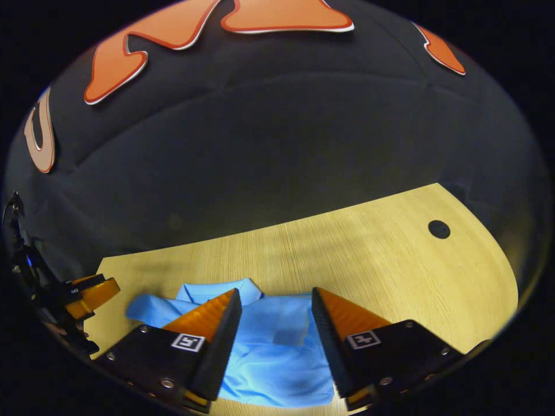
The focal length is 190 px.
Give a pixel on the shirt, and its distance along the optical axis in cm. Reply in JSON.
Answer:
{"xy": [271, 341], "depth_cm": 18.3}

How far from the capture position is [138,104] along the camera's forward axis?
150 millimetres

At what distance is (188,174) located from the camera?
256 mm

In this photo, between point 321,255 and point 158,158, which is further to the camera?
point 321,255

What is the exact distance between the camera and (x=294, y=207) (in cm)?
34.9

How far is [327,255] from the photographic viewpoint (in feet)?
0.975

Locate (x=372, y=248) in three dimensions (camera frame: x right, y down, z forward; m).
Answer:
(0.164, 0.077, 0.282)

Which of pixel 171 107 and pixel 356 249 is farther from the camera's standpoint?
pixel 356 249

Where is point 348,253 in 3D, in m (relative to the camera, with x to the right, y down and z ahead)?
(0.121, 0.087, 0.288)

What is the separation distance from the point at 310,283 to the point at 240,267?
13.1 cm

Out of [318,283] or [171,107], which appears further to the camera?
[318,283]

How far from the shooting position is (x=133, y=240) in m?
0.364

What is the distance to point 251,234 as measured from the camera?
38.1 cm

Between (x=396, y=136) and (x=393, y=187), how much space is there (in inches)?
5.61

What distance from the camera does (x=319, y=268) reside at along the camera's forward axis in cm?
28.0

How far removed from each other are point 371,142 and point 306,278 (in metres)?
0.263

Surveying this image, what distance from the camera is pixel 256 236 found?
0.374m

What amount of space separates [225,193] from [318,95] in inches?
8.65
